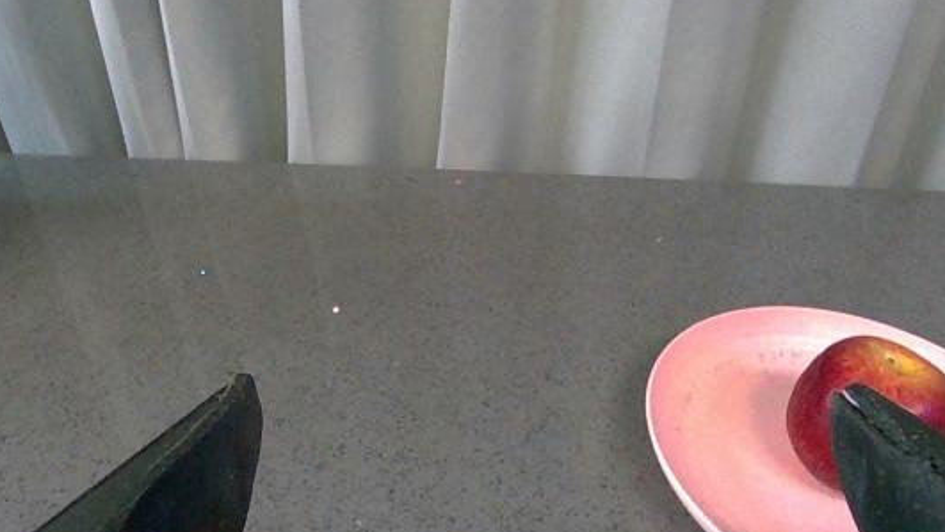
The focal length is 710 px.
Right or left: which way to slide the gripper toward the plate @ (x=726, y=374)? right
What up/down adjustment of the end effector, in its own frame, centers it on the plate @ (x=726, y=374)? down: 22.8 centimeters
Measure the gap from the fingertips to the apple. approximately 33.0 centimeters
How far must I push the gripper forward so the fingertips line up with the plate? approximately 28.3 centimeters
